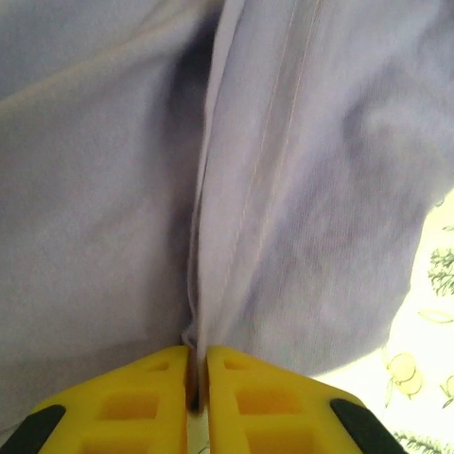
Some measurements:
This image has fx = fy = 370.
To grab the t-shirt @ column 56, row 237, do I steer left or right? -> Left.
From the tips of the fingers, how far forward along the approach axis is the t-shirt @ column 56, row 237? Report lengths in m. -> Roughly 0.029 m.
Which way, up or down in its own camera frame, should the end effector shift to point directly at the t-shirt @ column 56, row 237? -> Up.
